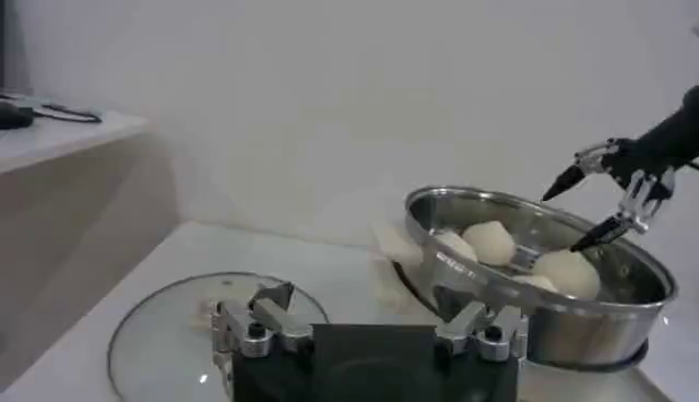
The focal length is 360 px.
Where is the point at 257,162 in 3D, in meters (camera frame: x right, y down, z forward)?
(-0.180, -0.079, 0.722)

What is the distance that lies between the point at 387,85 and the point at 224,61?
0.298 metres

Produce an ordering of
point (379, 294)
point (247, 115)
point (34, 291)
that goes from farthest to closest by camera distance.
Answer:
1. point (34, 291)
2. point (247, 115)
3. point (379, 294)

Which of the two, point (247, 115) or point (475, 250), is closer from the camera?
point (475, 250)

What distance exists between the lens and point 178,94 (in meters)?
0.678

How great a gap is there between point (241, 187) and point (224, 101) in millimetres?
174

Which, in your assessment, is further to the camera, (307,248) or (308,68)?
(307,248)

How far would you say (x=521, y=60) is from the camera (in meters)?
0.625

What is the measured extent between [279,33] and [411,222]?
434 mm

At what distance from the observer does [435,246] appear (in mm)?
355

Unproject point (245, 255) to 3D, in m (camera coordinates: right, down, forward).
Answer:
(-0.195, 0.102, 0.688)

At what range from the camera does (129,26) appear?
63.5 cm

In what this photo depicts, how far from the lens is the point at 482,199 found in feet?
1.780

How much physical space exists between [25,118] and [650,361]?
0.989 m

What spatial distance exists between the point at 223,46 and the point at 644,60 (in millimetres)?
738

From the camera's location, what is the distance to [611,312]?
0.960 ft

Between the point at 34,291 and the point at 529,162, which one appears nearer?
the point at 529,162

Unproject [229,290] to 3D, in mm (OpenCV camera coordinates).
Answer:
(-185, 139, 566)

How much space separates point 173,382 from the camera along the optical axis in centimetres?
41.1

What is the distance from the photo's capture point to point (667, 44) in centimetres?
61.3

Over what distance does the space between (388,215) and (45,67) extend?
71.2 cm

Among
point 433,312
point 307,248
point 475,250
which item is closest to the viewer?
point 433,312

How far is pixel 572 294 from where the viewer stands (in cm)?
42.7
